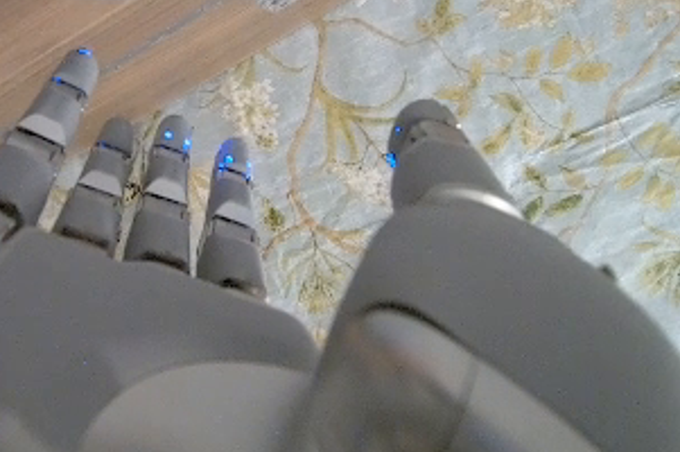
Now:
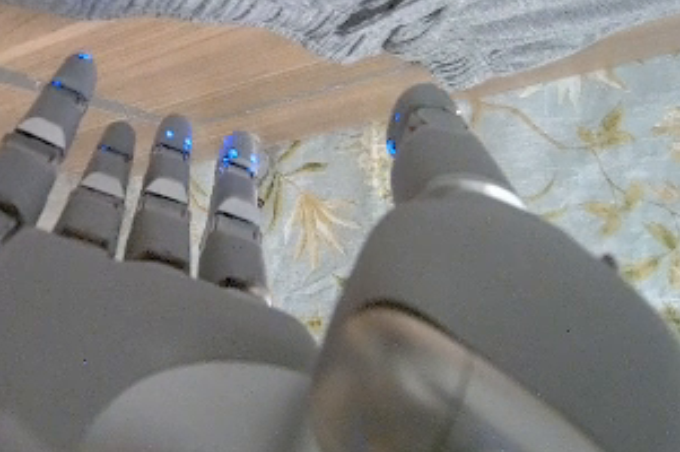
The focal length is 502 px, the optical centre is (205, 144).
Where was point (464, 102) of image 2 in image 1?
[308, 25]
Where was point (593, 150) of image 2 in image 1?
[432, 39]
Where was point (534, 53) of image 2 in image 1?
out of view
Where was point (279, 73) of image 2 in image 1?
[76, 36]
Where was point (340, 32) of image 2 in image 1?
out of view
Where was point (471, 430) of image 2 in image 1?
on the gripper
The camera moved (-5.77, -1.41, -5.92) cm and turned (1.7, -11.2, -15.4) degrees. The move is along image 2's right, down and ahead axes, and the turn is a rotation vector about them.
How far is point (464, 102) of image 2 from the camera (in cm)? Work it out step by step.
Same point in image 1: (308, 25)
Lens distortion: small, but non-square pixels can throw off triangulation
Depth ≈ 64.7 cm
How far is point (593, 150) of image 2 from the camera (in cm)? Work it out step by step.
Same point in image 1: (432, 39)
Lens distortion: small, but non-square pixels can throw off triangulation
Depth ≈ 58.5 cm
